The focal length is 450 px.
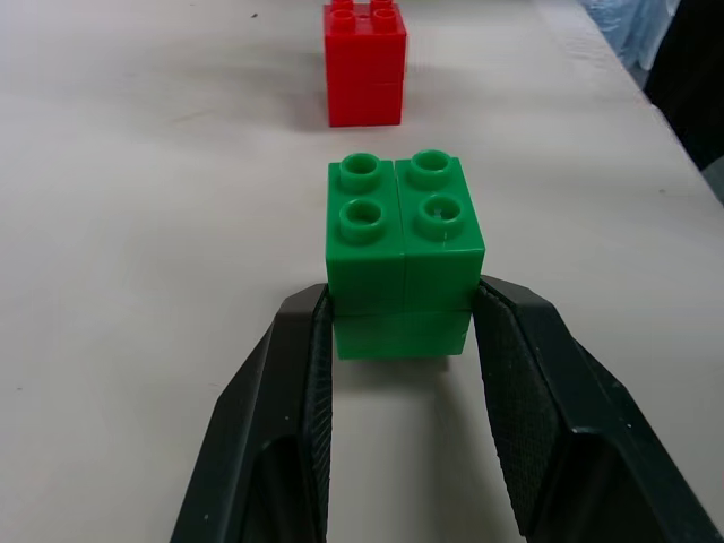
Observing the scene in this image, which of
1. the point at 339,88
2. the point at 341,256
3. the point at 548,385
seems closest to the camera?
the point at 548,385

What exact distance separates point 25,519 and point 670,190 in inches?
8.03

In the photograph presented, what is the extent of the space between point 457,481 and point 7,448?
0.098 meters

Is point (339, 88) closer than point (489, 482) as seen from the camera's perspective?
No

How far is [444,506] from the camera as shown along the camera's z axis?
3.43 inches

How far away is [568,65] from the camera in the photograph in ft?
0.709

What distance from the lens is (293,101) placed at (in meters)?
0.189

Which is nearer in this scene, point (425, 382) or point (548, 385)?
point (548, 385)

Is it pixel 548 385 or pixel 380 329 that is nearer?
pixel 548 385

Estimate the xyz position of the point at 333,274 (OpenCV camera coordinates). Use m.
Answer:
(-0.006, 0.001, 0.091)

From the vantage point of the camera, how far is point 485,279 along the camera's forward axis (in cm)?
9.7

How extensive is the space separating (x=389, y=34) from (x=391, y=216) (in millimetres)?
95

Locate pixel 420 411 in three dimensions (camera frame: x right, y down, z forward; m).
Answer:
(0.013, 0.032, 0.099)

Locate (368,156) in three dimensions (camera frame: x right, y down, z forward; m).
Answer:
(0.001, -0.026, 0.103)

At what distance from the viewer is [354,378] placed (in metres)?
0.102

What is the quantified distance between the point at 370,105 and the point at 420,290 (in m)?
0.105

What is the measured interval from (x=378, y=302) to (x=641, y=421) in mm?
53

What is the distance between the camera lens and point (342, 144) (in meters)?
0.171

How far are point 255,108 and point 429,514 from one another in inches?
6.42

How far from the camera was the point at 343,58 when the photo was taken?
160mm

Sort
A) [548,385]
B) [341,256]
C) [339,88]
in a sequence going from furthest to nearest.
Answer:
1. [339,88]
2. [341,256]
3. [548,385]

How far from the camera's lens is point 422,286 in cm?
9.4

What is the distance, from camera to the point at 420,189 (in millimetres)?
100
